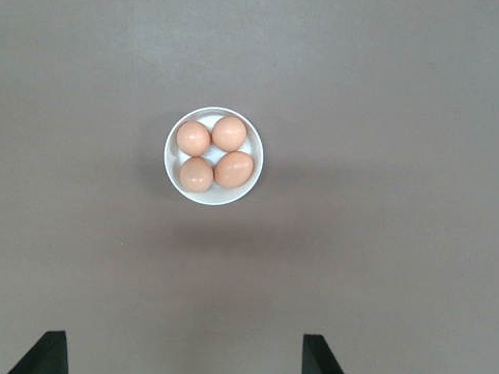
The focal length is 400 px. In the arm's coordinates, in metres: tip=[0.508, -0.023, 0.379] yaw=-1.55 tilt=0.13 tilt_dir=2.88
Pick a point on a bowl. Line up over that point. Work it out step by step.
Bowl: pixel (217, 195)
Spot straight below the gripper: (213, 179)
Offset right in the picture ≈ 0.006 m
Offset up in the picture ≈ -0.022 m
Picture right, in the arm's axes = (cos(yaw), sin(yaw)) = (cos(-1.55), sin(-1.55)) = (0.021, -1.000)
Picture up, in the arm's axes = (-sin(yaw), cos(yaw)) = (1.000, 0.021)
Move = offset right × picture right + offset up × picture up = 0.006 × (0.021, -1.000) + (-0.022) × (1.000, 0.021) = (-0.022, -0.006) m
Goal = tip + move = (0.508, -0.023) + (-0.022, -0.006) = (0.486, -0.029) m
Distance to move = √((-0.022)² + (-0.006)²) = 0.023 m
Lined up already (within 0.02 m)? 0.023 ≥ 0.02, so no
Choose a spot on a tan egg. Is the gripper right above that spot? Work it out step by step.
Tan egg: pixel (234, 169)
Spot straight below the gripper: (213, 179)
Offset right in the picture ≈ 0.026 m
Offset up in the picture ≈ 0.012 m
Picture right, in the arm's axes = (cos(yaw), sin(yaw)) = (cos(-1.55), sin(-1.55)) = (0.021, -1.000)
Picture up, in the arm's axes = (-sin(yaw), cos(yaw)) = (1.000, 0.021)
Move = offset right × picture right + offset up × picture up = 0.026 × (0.021, -1.000) + 0.012 × (1.000, 0.021) = (0.013, -0.026) m
Goal = tip + move = (0.508, -0.023) + (0.013, -0.026) = (0.521, -0.049) m
Distance to move = √(0.013² + (-0.026)²) = 0.029 m
Lined up (within 0.02 m)? 0.029 ≥ 0.02, so no
